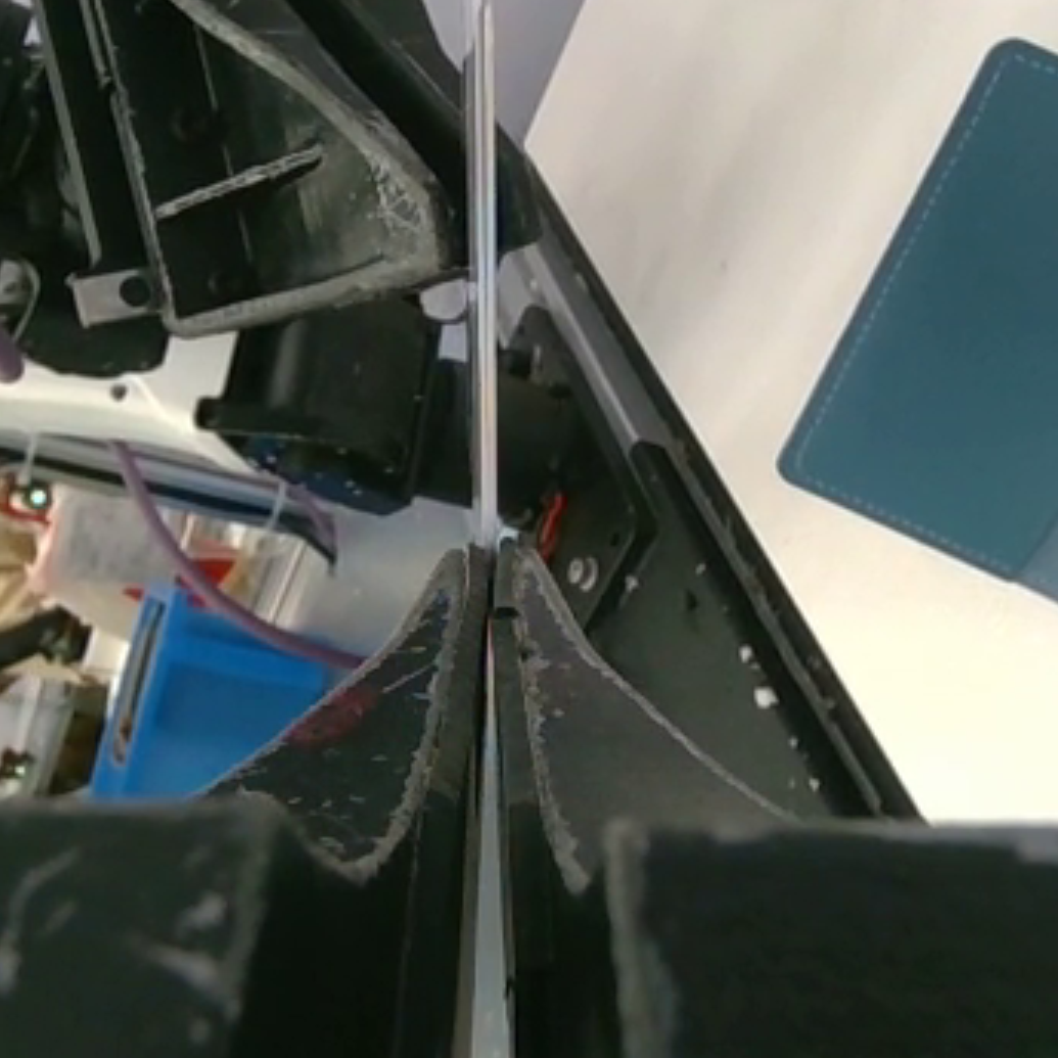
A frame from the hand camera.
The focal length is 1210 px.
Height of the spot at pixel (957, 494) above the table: 4.0 cm.
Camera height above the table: 22.1 cm.
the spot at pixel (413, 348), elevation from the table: 9.2 cm.
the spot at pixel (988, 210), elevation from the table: 6.3 cm.
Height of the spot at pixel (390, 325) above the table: 10.4 cm.
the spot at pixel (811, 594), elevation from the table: 0.0 cm.
